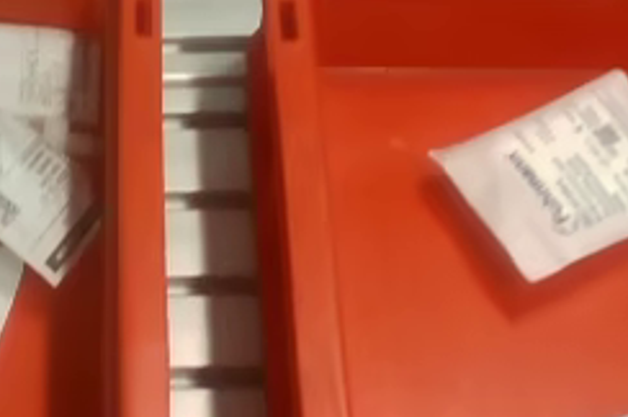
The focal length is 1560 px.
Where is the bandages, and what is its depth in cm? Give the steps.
Pixel: (567, 168)
Edges: (534, 111), (597, 250)
Apparent size = sqrt((597 - 534)^2 + (250 - 111)^2) = 153 px
True size: about 6.3 cm
Depth = focal length * true size / apparent size = 1560 * 6.3 / 153 = 64.2 cm
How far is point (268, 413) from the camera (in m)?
0.582
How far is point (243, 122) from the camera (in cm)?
66.1
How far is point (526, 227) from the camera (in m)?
0.605
